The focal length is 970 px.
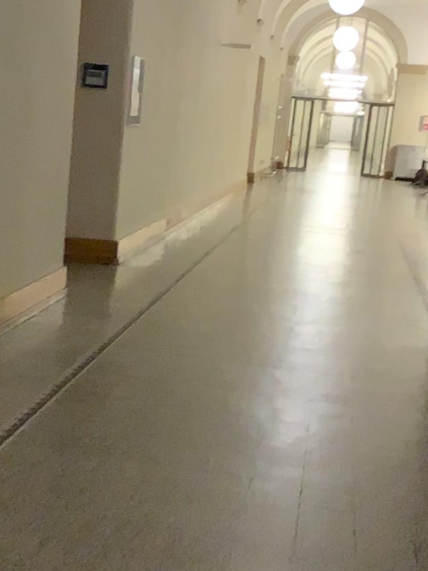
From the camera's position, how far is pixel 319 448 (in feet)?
13.7

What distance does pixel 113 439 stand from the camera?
402 centimetres

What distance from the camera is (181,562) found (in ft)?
9.82

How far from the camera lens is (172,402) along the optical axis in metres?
4.58
